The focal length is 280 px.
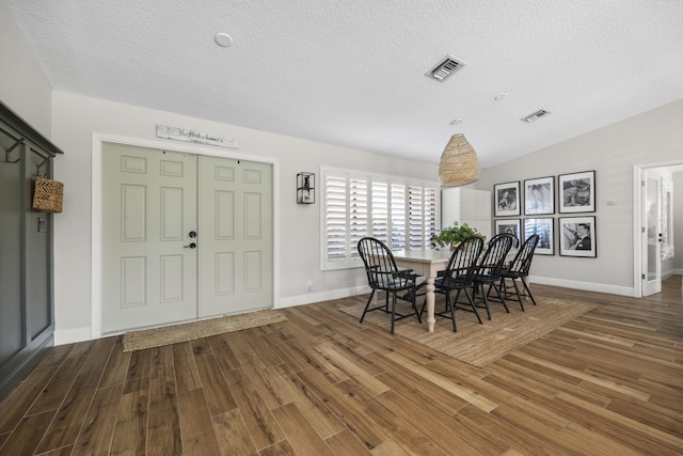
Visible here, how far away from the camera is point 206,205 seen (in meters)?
3.45

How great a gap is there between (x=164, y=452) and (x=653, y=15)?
4844mm

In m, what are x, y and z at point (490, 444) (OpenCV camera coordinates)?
(0.74, 1.08, 1.42)

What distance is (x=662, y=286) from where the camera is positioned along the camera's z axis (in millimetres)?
5148

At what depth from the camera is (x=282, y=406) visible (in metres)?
1.75

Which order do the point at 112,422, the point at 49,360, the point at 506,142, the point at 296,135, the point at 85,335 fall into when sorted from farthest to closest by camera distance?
the point at 506,142 > the point at 296,135 > the point at 85,335 > the point at 49,360 > the point at 112,422

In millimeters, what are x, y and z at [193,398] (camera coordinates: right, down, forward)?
(-957, 1105, 1837)

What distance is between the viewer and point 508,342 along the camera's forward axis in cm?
269

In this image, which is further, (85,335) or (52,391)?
(85,335)

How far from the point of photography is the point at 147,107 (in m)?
3.10

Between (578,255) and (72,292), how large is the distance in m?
7.17

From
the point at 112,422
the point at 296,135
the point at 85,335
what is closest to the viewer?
the point at 112,422

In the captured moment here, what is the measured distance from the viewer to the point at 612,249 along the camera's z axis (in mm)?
4672

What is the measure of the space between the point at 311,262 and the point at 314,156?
5.18 ft

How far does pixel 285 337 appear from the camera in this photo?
9.33 feet

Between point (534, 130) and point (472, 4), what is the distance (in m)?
3.31

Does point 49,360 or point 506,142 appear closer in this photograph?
point 49,360

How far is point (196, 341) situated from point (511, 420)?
266 cm

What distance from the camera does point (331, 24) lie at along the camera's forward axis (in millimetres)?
2232

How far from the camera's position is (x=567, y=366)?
222cm

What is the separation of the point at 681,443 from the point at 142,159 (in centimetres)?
459

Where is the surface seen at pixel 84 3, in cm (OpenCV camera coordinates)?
(-173, -151, 191)

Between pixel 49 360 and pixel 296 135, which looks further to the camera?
pixel 296 135
